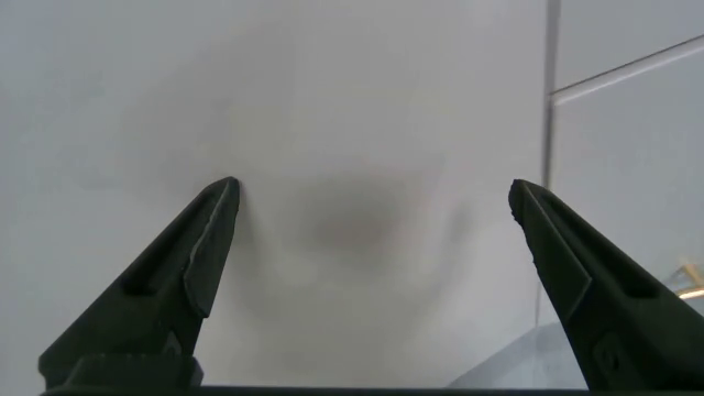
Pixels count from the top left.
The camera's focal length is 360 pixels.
Tell me if the point at 263,175 is beyond 0.12 meters from the camera.
Yep.
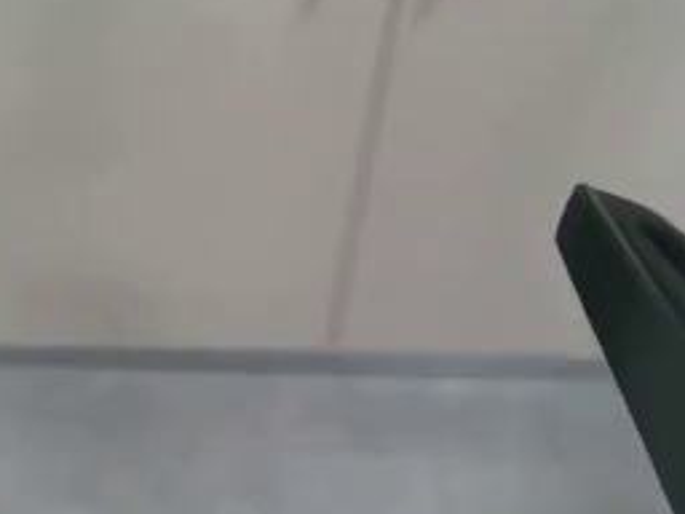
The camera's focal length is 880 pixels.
Tell me if the point at 33,9 is beyond 0.4 meters from the camera.
Yep.
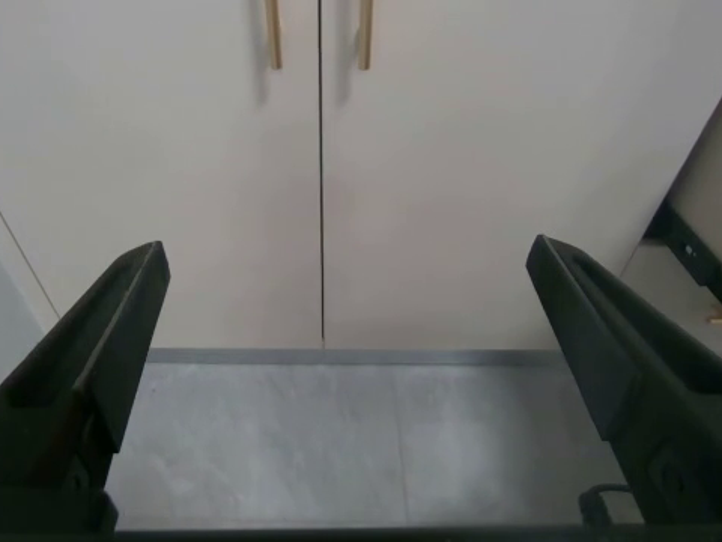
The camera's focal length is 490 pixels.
Tell me if the point at 689,30 is beyond 0.3 meters from the camera.
Yep.
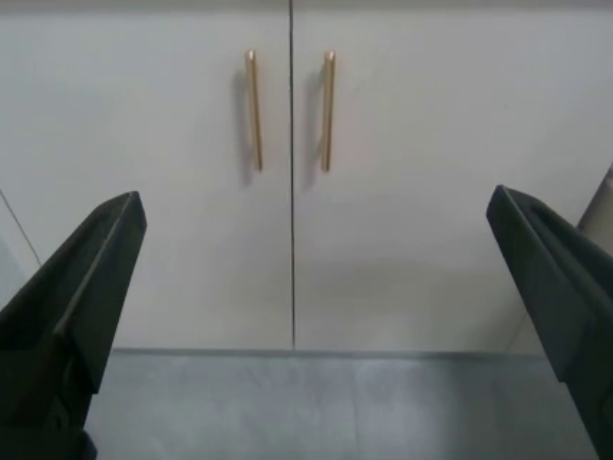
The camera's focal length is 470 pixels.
Tell me if the point at 320,190 is beyond 0.9 meters from the camera.
Nope.
